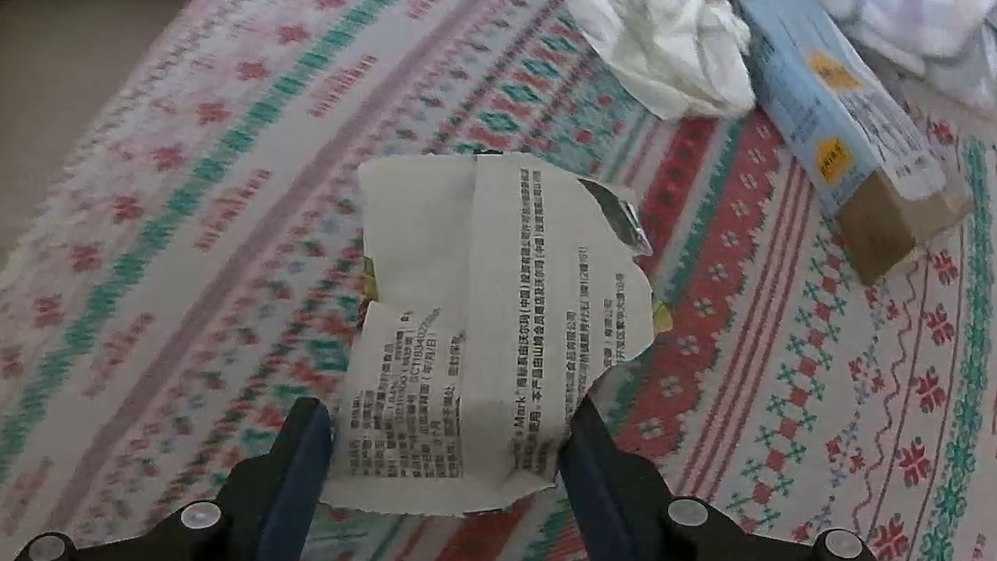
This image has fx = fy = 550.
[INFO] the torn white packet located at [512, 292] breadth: 60 millimetres
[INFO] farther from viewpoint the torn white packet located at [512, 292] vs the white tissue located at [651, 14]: the white tissue
